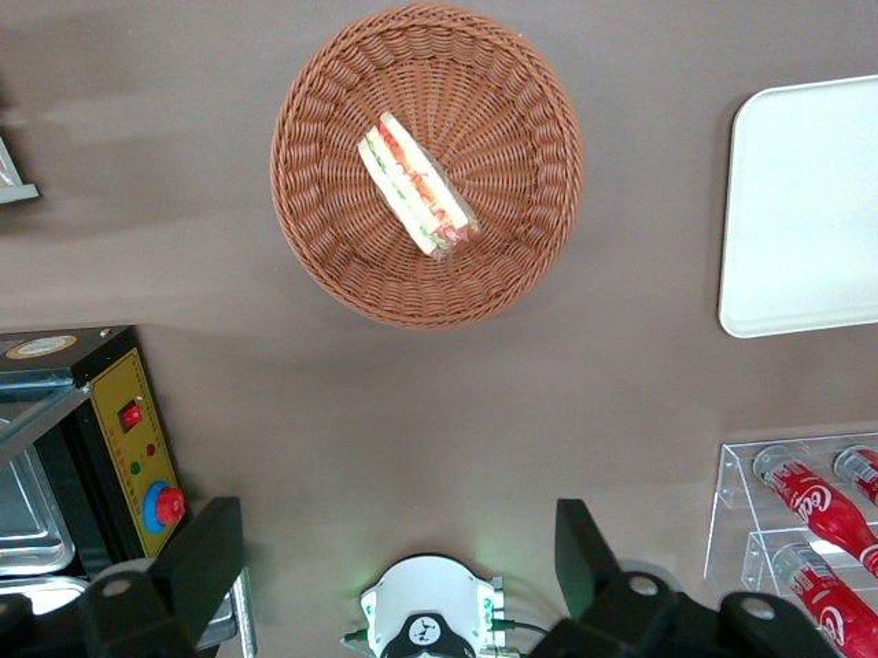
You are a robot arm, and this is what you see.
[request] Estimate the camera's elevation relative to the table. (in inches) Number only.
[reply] 22.5
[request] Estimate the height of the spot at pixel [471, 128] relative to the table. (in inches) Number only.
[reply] 0.7
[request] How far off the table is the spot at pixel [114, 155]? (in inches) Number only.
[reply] 0.0
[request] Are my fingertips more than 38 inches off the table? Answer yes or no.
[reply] No
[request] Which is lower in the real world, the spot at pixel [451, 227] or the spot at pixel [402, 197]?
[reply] spot at pixel [402, 197]
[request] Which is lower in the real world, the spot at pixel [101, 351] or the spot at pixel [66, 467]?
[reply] spot at pixel [101, 351]
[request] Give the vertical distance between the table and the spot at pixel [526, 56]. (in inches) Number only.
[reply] 2.3
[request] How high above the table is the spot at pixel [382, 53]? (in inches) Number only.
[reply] 1.3
